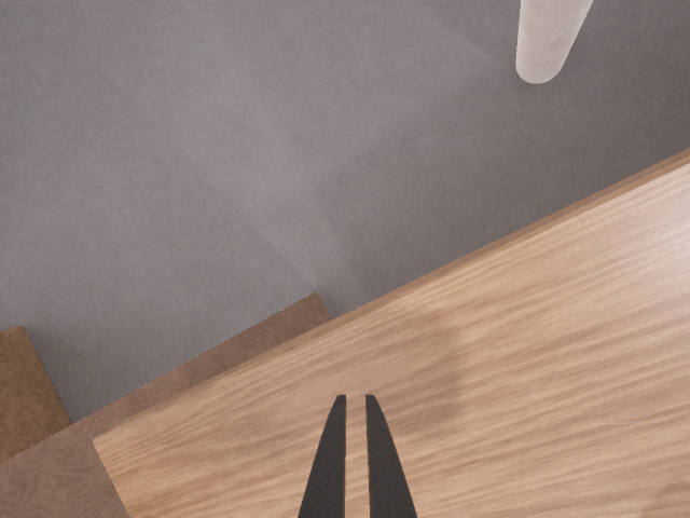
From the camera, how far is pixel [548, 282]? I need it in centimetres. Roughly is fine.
about 16 cm
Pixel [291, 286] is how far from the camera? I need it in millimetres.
about 1145 mm
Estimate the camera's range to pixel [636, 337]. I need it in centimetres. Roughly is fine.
about 15 cm
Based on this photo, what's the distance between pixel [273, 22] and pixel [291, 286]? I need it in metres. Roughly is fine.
about 0.66 m
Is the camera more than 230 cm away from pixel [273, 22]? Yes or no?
no
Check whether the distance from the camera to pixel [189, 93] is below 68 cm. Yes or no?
no
